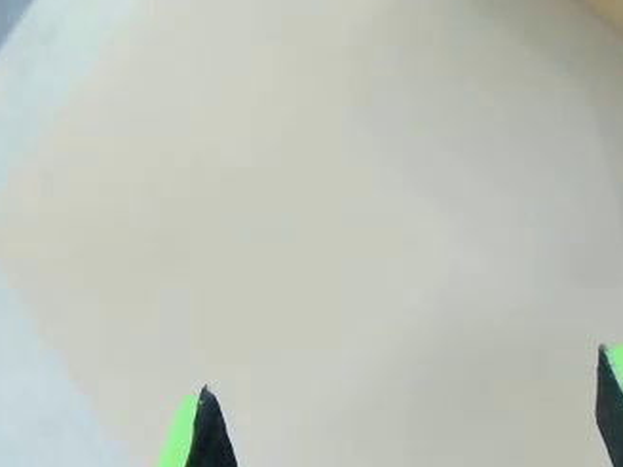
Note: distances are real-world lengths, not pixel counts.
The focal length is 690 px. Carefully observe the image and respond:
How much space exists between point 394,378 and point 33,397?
60.51 inches

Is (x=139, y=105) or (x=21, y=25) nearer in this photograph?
(x=139, y=105)

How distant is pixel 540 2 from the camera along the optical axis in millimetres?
394

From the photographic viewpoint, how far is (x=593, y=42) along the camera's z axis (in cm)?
38.2

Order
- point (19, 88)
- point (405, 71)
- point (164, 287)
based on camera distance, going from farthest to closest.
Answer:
point (19, 88), point (164, 287), point (405, 71)

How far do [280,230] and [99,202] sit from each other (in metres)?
0.161

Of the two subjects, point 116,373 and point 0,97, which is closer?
point 116,373

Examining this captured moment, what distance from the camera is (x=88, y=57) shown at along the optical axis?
1666 millimetres

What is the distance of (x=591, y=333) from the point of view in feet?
1.263

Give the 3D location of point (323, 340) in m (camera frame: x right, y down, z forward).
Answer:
(0.008, 0.071, 0.453)

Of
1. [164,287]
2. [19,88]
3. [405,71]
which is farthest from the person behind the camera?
[19,88]

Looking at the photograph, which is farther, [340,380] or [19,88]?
[19,88]

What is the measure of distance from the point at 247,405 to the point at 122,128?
0.755ft

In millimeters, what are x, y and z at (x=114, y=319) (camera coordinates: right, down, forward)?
(-153, 69, 522)

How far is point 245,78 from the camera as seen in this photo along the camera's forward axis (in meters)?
0.474

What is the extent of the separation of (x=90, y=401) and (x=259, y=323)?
17.5 centimetres

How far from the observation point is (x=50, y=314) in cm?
55.2

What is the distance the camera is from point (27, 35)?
1771mm

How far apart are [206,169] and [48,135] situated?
0.165 metres

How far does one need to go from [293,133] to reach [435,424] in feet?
0.699

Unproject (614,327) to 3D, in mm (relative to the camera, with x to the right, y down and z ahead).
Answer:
(179, 58, 380)

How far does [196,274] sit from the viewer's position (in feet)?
1.614

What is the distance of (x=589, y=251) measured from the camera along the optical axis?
385 millimetres
